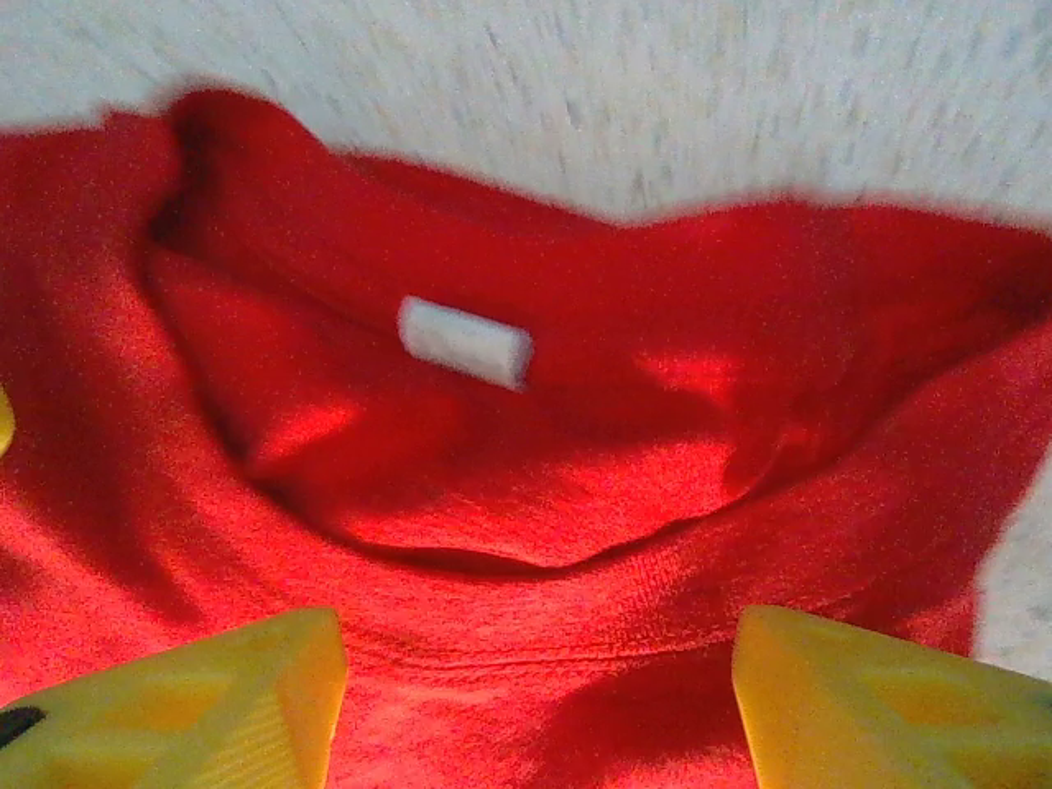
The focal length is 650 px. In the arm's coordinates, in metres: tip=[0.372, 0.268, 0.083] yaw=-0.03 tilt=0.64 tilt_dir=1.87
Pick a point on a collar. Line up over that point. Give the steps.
Collar: at (543, 609)
Going straight down, the gripper lands at: (566, 612)
Offset right in the picture ≈ -0.005 m
Offset up in the picture ≈ 0.000 m
Picture right, in the arm's axes = (cos(yaw), sin(yaw)) = (cos(-0.03), sin(-0.03)) = (1.000, -0.030)
Picture up, in the arm's axes = (-sin(yaw), cos(yaw)) = (0.030, 1.000)
Move = offset right × picture right + offset up × picture up = -0.005 × (1.000, -0.030) + 0.000 × (0.030, 1.000) = (-0.005, 0.000) m
New position = tip + move = (0.372, 0.268) + (-0.005, 0.000) = (0.367, 0.268) m
Distance to move = √((-0.005)² + 0.000²) = 0.005 m
Lined up to begin with (within 0.02 m)? 0.005 < 0.02, so yes
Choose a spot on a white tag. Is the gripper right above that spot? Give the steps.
White tag: at (466, 342)
Going straight down, the gripper lands at: (566, 612)
Offset right in the picture ≈ -0.018 m
Offset up in the picture ≈ 0.048 m
Picture right, in the arm's axes = (cos(yaw), sin(yaw)) = (cos(-0.03), sin(-0.03)) = (1.000, -0.030)
Picture up, in the arm's axes = (-sin(yaw), cos(yaw)) = (0.030, 1.000)
Move = offset right × picture right + offset up × picture up = -0.018 × (1.000, -0.030) + 0.048 × (0.030, 1.000) = (-0.017, 0.049) m
New position = tip + move = (0.372, 0.268) + (-0.017, 0.049) = (0.355, 0.317) m
Distance to move = √((-0.017)² + 0.049²) = 0.052 m
Lined up (within 0.02 m)? 0.052 ≥ 0.02, so no
